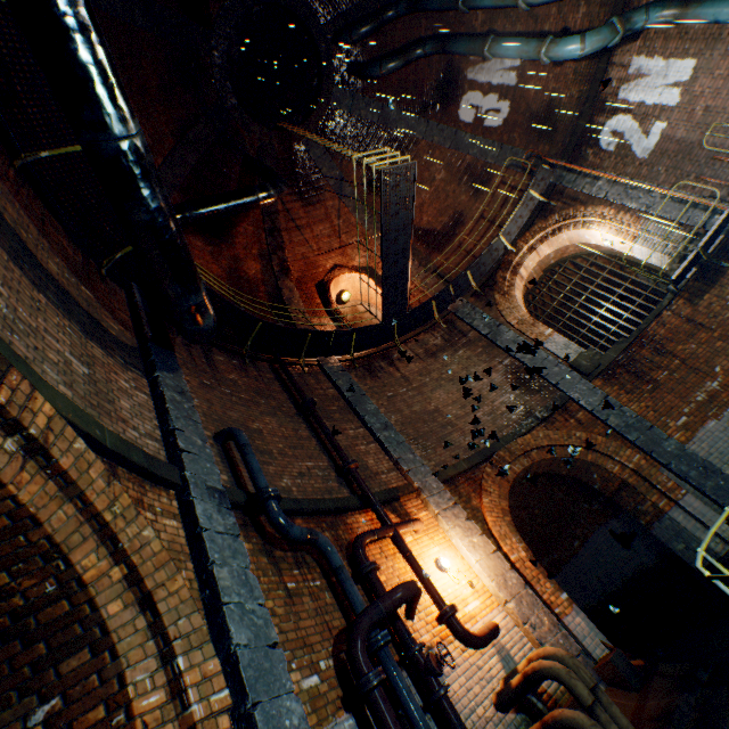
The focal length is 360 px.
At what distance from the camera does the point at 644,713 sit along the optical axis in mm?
5000

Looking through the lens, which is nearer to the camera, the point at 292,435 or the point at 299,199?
the point at 292,435

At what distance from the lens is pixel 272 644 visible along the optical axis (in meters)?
3.44

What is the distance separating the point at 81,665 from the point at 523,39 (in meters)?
14.3

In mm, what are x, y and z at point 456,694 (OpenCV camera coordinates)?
(1249, 4492, 4965)

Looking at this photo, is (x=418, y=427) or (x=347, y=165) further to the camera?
(x=347, y=165)

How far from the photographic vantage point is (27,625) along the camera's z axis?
2.26 m

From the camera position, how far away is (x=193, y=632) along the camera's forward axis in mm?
2760

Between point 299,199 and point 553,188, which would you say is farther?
point 299,199

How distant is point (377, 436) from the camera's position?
918 centimetres

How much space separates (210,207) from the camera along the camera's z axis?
33.2 ft

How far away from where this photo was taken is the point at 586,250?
1405 centimetres

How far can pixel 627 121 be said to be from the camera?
10469 mm

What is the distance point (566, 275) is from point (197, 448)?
14747 mm

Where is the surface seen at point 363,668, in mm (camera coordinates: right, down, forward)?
(-6, 3237, 3887)

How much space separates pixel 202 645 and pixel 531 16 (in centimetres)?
1658

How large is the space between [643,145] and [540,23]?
4.98 metres

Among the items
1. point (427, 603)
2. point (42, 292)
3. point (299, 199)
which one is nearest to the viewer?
point (42, 292)

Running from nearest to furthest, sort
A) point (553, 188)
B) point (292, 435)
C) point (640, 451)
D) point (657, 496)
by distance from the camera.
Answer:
point (292, 435), point (657, 496), point (640, 451), point (553, 188)

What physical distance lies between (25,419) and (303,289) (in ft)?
38.6

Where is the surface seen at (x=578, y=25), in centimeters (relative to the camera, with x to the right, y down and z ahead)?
(618, -981, 1055)

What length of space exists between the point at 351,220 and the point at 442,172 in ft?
13.4

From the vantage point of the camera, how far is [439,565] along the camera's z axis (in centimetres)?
675
